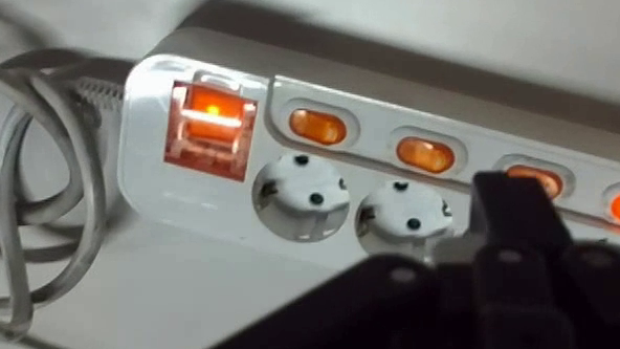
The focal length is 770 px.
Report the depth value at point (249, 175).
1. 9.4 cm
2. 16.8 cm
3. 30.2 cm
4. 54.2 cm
3.
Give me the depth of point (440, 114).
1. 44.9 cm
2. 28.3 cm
2.
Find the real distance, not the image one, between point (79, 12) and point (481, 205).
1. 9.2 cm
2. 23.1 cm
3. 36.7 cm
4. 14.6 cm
2.
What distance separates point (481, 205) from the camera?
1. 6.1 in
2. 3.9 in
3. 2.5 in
1.
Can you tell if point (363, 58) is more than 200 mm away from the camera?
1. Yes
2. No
1.
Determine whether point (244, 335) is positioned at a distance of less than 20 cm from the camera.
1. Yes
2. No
1.
